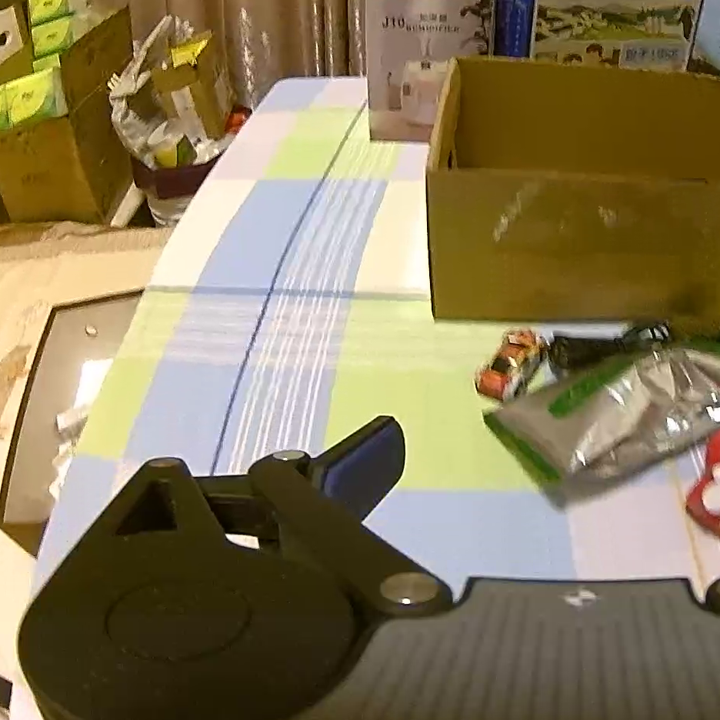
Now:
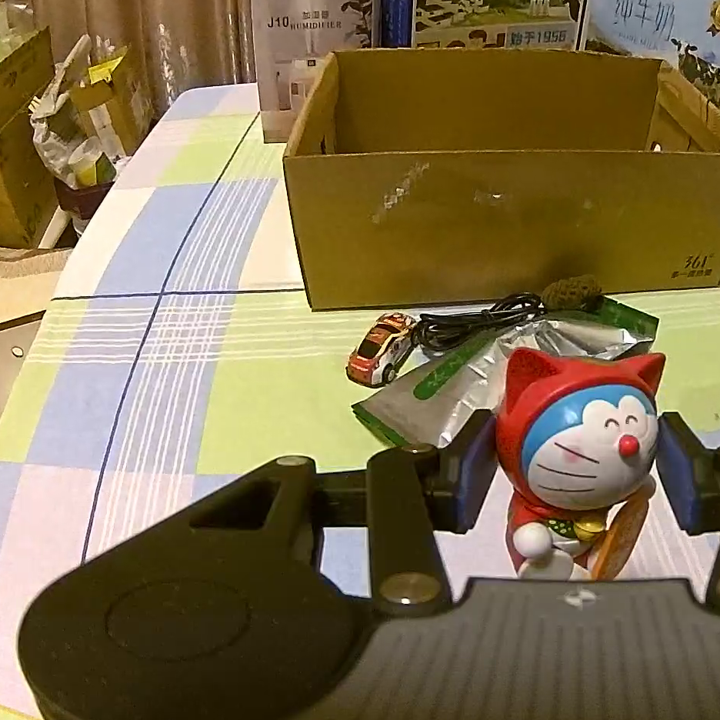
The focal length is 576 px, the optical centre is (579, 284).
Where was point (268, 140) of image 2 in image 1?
[375, 139]
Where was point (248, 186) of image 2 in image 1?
[358, 186]
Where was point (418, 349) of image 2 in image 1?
[546, 367]
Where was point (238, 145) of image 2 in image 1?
[343, 142]
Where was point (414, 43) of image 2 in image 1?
[532, 53]
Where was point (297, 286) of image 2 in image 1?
[416, 294]
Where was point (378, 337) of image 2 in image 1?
[509, 354]
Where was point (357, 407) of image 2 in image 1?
[490, 420]
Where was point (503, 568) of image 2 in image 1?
hidden
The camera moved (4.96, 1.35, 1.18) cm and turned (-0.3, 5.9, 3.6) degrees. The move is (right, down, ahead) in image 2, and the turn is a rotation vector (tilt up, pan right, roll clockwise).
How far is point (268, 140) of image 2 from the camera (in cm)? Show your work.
Same point in image 1: (375, 139)
Lens distortion: too large to triangulate
Estimated depth ≈ 57.4 cm
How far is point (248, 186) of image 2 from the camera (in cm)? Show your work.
Same point in image 1: (358, 186)
Lens distortion: too large to triangulate
Estimated depth ≈ 50.6 cm
